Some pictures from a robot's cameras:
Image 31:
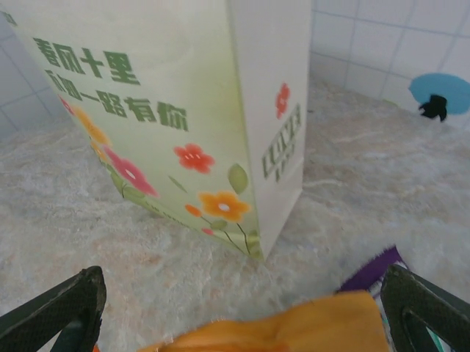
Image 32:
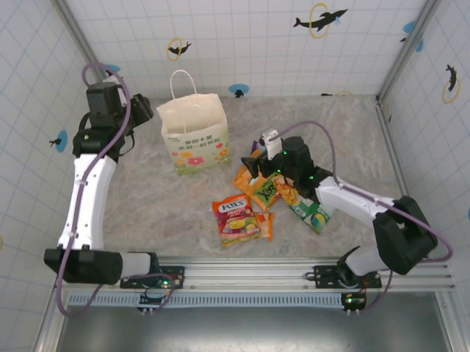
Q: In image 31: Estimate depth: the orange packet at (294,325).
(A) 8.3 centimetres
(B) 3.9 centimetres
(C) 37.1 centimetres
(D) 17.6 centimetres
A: (D)
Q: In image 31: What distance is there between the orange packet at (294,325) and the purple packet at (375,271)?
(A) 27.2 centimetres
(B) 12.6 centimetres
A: (B)
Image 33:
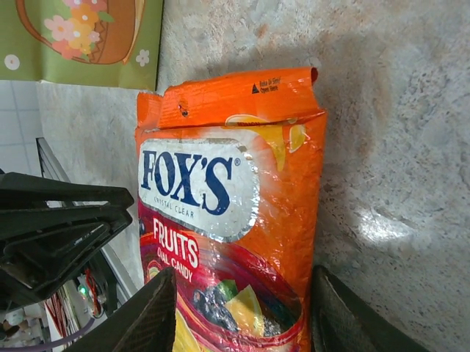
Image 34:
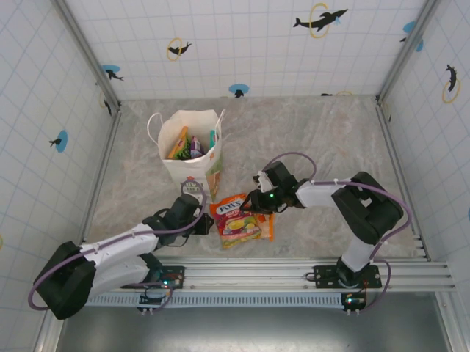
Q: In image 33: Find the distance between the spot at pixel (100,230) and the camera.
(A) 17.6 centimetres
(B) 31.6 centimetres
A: (A)
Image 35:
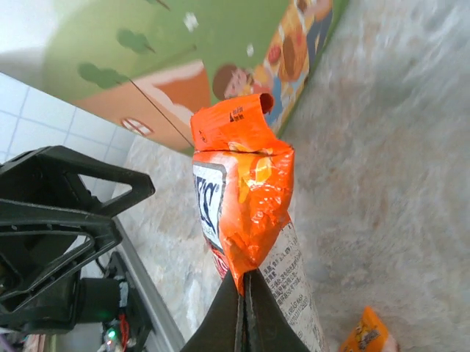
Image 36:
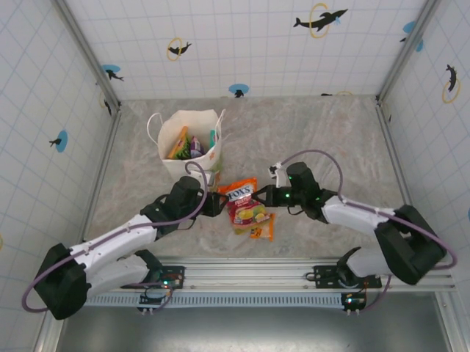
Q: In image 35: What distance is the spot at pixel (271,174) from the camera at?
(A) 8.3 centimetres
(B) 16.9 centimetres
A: (A)
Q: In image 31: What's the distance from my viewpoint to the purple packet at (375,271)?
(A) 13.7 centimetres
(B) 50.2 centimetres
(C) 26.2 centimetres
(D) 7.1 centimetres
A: (C)
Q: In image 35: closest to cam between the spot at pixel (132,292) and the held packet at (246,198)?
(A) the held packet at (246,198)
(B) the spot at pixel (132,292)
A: (A)
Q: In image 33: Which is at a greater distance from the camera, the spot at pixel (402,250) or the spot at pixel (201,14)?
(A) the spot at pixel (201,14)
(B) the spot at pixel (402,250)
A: (A)
